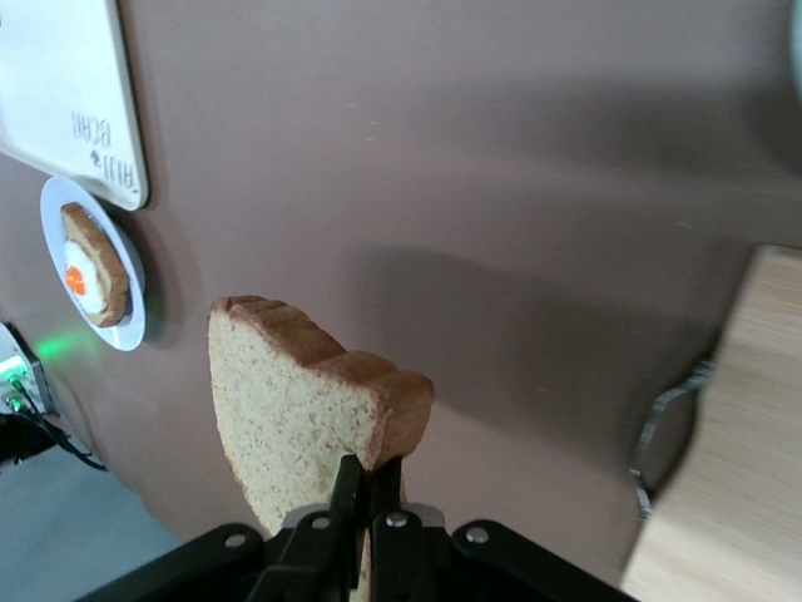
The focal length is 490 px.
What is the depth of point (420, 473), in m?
0.412
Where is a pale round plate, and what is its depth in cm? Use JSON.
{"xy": [59, 191], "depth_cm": 55.6}
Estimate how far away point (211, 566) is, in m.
0.099
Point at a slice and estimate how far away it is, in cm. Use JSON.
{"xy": [98, 282], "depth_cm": 54.6}
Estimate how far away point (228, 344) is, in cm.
22.2
